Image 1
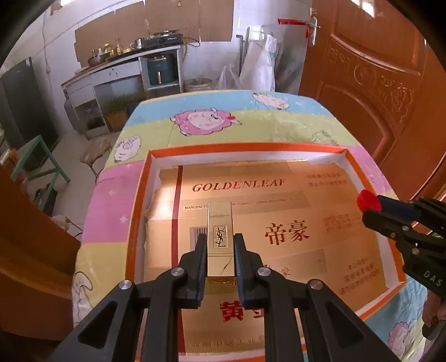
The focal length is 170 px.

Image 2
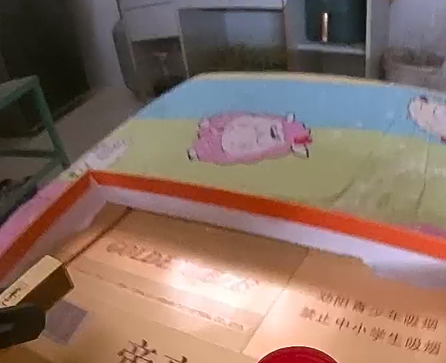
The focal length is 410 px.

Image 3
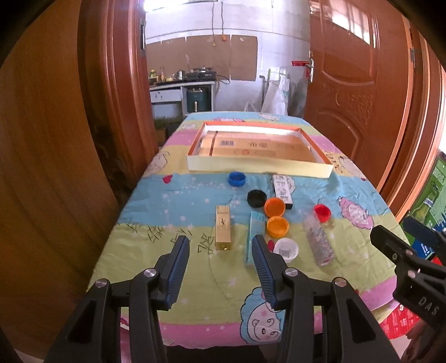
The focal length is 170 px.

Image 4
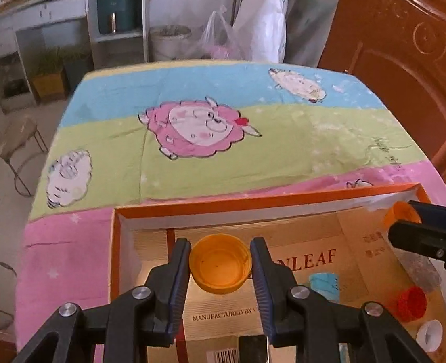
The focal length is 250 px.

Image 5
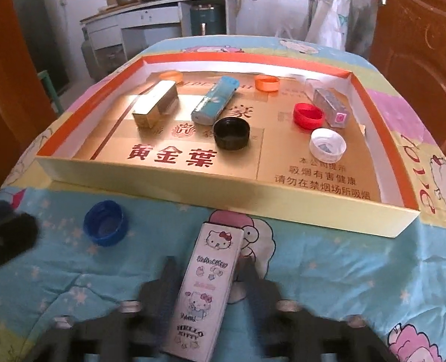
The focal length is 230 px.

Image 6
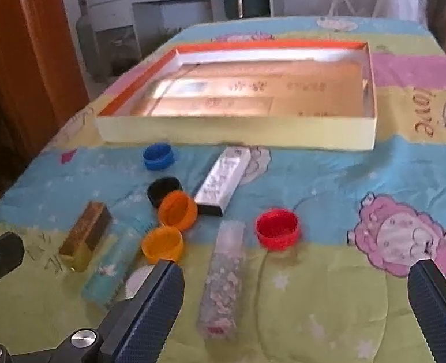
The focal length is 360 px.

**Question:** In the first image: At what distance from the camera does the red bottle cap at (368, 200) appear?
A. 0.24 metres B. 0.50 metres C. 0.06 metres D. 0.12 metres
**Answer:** D.

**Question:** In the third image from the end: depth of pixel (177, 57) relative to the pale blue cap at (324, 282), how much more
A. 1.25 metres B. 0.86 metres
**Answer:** A.

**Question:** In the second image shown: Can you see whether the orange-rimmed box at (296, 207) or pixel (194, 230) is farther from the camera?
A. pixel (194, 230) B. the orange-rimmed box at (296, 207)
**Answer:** A.

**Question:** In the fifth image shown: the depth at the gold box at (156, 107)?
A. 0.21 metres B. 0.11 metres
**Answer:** A.

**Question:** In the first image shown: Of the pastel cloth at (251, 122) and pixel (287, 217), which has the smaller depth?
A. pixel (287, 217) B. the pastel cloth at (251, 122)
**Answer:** A.

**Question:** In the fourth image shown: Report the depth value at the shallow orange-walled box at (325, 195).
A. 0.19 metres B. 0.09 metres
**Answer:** A.

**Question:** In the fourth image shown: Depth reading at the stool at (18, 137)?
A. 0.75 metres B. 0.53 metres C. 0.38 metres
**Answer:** A.

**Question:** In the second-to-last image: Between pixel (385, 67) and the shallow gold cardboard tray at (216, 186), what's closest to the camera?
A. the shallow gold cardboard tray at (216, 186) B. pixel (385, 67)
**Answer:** A.

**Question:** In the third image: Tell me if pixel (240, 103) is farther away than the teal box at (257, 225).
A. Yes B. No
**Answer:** A.

